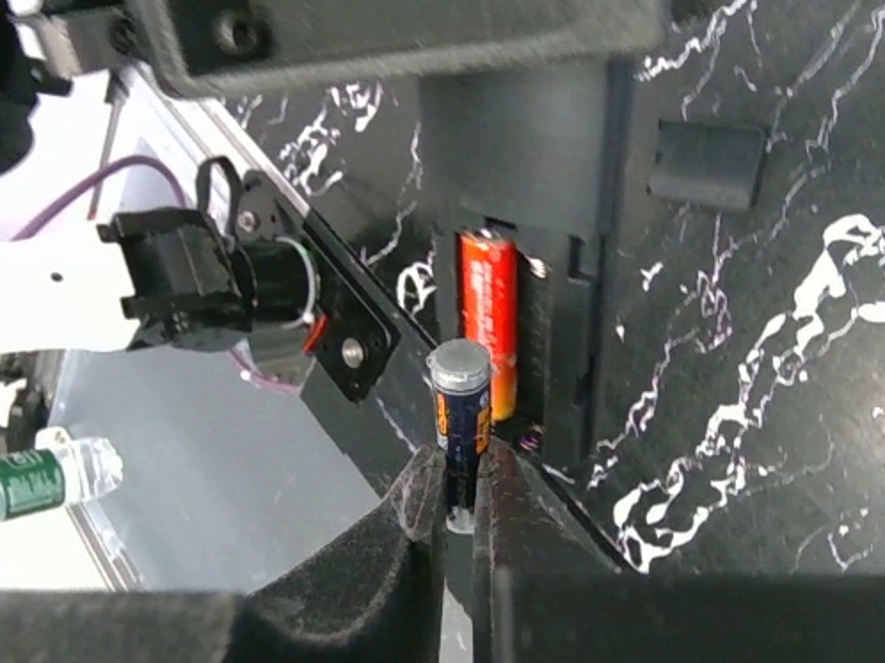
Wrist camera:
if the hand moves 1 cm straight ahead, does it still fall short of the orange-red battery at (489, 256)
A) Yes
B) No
A
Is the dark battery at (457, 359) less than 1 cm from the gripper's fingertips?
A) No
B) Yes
A
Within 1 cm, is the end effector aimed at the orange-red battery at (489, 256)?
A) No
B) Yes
A
